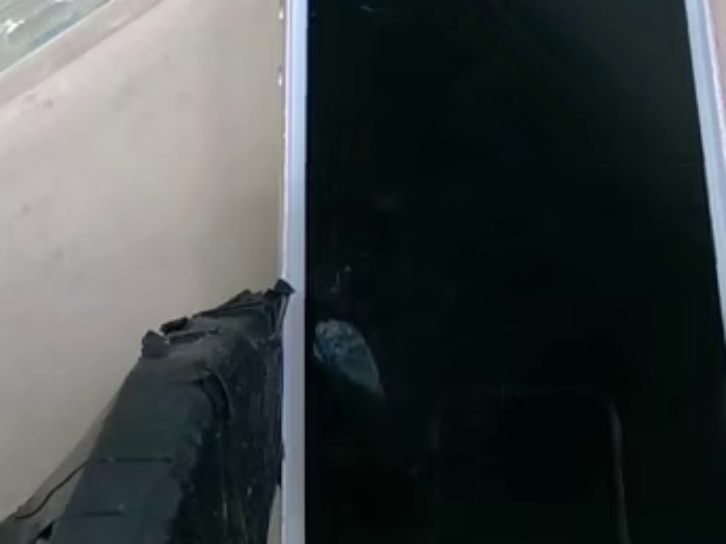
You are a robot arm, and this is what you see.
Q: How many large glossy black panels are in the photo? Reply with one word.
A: One
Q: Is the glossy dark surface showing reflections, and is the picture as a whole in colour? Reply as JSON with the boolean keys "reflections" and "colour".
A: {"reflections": true, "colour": true}
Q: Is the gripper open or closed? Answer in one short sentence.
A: It can't be told for sure, because the gripper isn't fully in view.
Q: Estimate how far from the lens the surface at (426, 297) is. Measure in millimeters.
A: 100 millimeters
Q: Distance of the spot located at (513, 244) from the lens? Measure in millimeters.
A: 100 millimeters
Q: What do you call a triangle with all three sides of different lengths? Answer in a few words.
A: A scalene triangle
